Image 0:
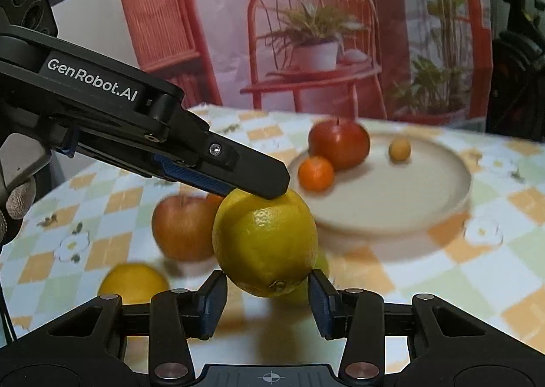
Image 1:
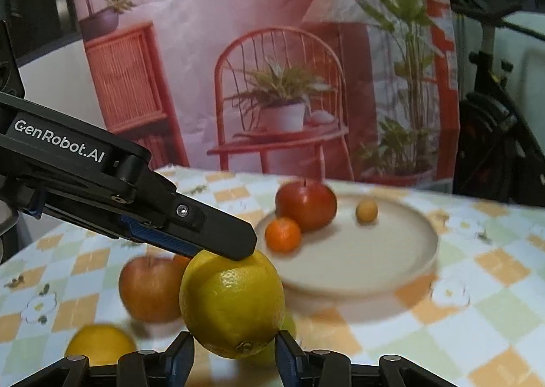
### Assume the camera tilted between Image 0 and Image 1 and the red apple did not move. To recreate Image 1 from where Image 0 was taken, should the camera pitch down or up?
up

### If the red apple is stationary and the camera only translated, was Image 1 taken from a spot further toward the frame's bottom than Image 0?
no

